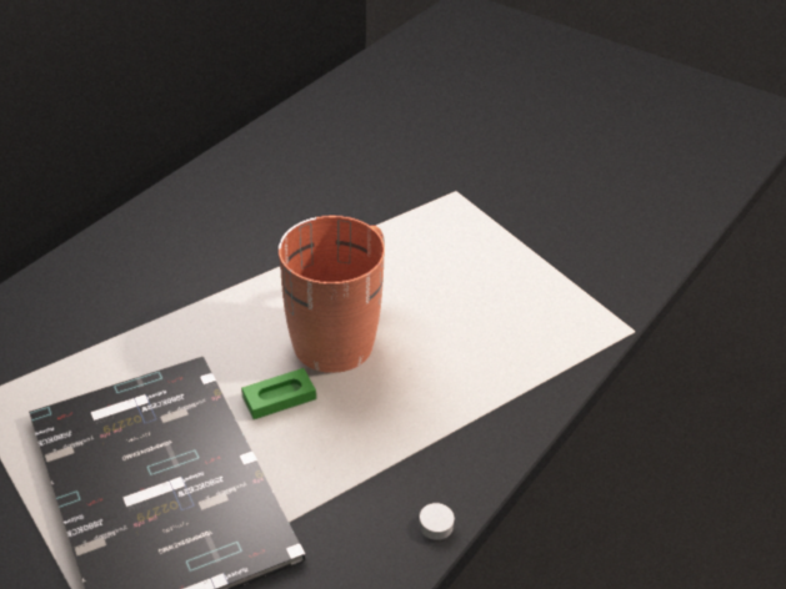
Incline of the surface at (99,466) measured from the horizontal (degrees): 0
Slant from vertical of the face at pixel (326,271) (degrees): 4
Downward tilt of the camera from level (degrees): 42
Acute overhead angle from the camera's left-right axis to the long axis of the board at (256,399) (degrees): 26
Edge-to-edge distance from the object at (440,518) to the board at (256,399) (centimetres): 15.6
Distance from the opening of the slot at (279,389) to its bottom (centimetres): 0.7
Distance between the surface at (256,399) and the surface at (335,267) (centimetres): 15.3
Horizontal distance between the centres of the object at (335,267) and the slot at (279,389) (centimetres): 8.6
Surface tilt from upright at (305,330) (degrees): 4
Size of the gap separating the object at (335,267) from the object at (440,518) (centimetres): 17.0
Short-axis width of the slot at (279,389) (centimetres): 1.5
